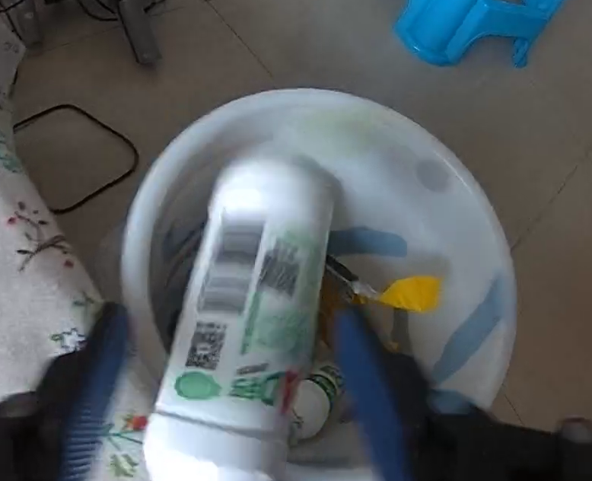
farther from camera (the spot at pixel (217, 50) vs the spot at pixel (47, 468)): the spot at pixel (217, 50)
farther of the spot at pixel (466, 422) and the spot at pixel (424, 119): the spot at pixel (424, 119)
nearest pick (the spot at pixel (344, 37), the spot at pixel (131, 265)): the spot at pixel (131, 265)
